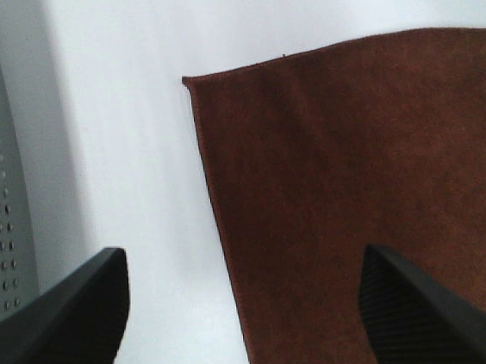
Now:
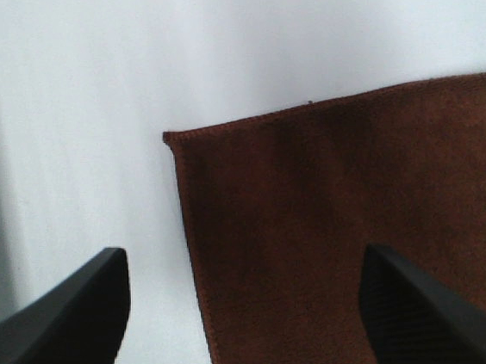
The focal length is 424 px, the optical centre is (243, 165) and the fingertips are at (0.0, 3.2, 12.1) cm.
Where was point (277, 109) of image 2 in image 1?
[262, 61]
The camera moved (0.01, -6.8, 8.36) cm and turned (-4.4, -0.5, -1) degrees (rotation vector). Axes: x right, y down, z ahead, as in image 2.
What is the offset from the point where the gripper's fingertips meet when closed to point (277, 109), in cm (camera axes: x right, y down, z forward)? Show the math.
Same point in image 1: (262, 61)
Lens distortion: small
Without the rotation = (262, 61) rotated by (4.4, 0.5, 1) degrees = (268, 26)
Shift in y = 26 − 109 = -83 px
Pixels from centre = 26 − 165 = -139 px
Depth = (focal length × move down − pixels from centre × move ahead) / shift = (424 × (-6.8) − (-139) × 8.36) / (-83) = (-2883.2 − (-1162.04)) / (-83) = -1721.16 / (-83) = 20.7 cm
Right of the camera = (x − centre x) × depth / focal length = (277 − 243) × 20.7 / 424 = 1.7 cm
Down from the camera = (y − centre y) × depth / focal length = (109 − 165) × 20.7 / 424 = -2.7 cm
Offset = (right, down, depth) − fingertips = (1.7, -2.7, 20.7) − (0.0, 3.2, 12.1) = (1.7, -5.9, 8.6) cm
If I closed now, would that point be between the fingertips? no
